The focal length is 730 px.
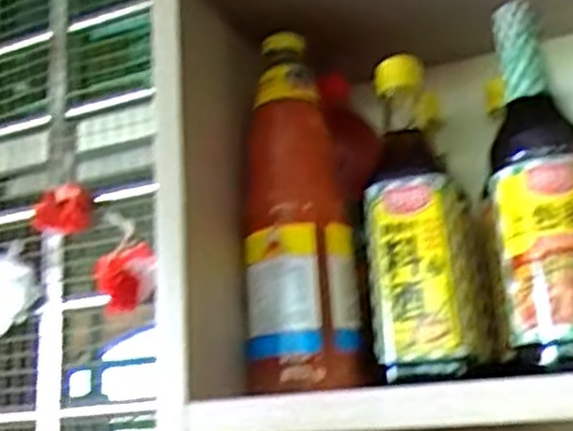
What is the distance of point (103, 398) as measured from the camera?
82.5 centimetres

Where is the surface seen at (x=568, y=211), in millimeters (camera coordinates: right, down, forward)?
(171, -2, 443)

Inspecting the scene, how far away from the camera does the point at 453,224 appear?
49.5cm

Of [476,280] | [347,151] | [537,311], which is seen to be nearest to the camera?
[537,311]

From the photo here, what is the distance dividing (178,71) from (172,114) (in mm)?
35

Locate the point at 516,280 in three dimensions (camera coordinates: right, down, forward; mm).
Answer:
(142, 40, 453)

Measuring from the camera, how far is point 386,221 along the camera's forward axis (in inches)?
19.71

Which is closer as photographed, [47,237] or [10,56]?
[47,237]

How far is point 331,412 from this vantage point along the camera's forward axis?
38.6cm

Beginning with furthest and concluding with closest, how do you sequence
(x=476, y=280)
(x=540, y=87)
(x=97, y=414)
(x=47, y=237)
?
(x=47, y=237)
(x=97, y=414)
(x=476, y=280)
(x=540, y=87)

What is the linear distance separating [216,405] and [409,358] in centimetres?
13.5

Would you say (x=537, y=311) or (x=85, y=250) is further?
(x=85, y=250)

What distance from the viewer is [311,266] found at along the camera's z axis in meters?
0.48

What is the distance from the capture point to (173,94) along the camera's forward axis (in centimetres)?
49.7

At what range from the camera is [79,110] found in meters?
1.00

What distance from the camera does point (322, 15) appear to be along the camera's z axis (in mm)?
626

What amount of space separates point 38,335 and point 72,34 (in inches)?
18.25

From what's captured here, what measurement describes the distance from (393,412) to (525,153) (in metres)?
0.20

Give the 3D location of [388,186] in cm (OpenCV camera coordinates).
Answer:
(7.1, -2.0, 51.1)

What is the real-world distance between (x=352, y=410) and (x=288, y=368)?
0.10 meters

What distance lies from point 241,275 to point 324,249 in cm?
6.3

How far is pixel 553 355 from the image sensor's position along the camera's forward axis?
438 mm
